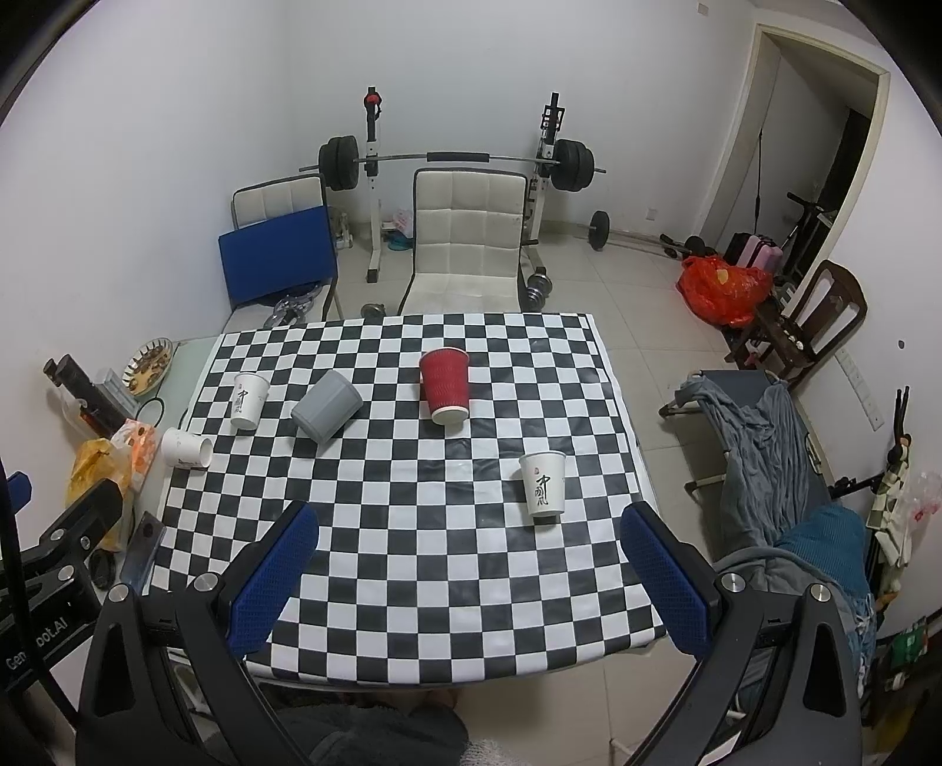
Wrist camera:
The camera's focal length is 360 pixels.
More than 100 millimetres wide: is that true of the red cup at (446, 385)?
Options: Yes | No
No
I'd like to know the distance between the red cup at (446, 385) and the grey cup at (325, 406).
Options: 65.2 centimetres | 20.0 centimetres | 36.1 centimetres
20.0 centimetres
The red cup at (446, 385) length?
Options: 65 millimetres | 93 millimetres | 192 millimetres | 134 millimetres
134 millimetres
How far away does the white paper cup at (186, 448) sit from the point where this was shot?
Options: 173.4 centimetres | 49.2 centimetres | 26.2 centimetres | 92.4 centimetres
49.2 centimetres
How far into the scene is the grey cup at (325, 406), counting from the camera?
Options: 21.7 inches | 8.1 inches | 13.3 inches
21.7 inches
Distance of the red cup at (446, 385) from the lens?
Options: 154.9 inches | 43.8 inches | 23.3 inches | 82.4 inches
23.3 inches
